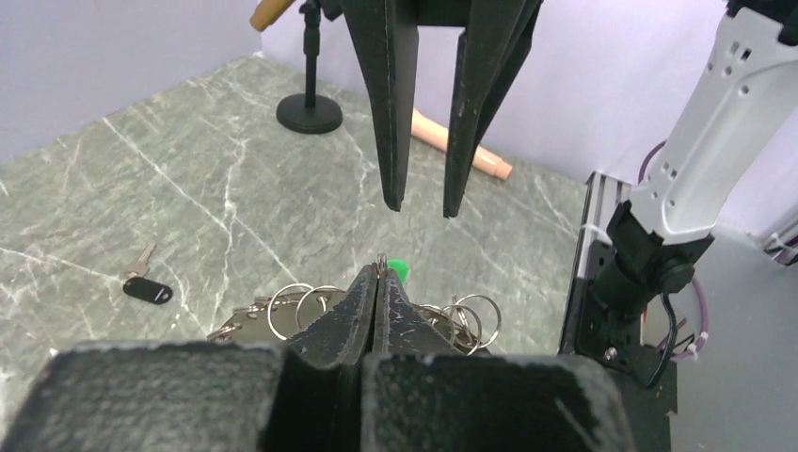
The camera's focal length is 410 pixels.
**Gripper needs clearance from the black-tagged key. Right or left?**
Right

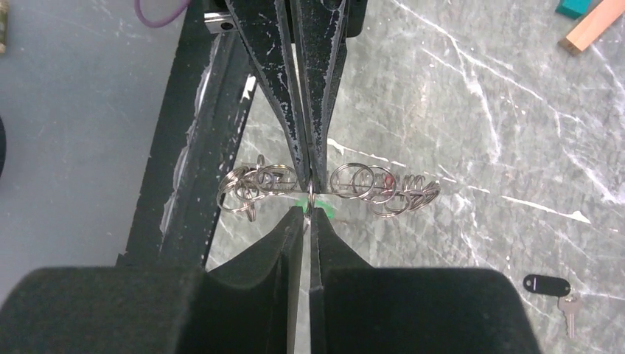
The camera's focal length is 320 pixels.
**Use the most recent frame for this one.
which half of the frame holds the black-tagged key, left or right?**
Right

